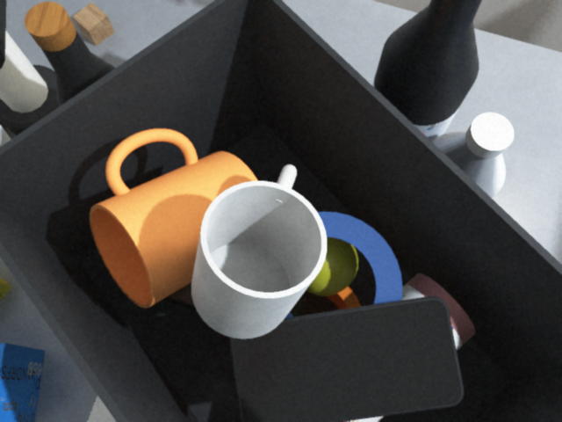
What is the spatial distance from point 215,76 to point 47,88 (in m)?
0.233

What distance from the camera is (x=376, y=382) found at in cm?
37.9

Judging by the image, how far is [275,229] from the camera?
36.5 cm

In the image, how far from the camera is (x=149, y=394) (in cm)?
39.7

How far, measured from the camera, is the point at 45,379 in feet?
1.696

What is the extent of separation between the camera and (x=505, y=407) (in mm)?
460

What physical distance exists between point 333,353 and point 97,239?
0.200 m

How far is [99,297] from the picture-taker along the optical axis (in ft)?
1.660

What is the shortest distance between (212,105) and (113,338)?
0.734 ft

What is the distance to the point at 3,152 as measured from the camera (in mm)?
354

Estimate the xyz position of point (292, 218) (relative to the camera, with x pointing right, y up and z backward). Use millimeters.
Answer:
(8, -5, -342)

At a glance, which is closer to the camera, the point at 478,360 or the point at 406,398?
the point at 406,398

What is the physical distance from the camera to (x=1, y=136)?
510 millimetres

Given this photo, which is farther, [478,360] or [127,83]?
[478,360]

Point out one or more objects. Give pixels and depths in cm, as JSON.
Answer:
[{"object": "phone", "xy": [349, 364], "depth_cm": 38.2}, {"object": "block", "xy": [94, 24], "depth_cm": 61.8}]

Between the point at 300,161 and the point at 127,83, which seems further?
the point at 300,161

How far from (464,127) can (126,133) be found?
0.377 m

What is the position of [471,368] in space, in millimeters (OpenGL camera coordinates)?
(184, -153, -515)
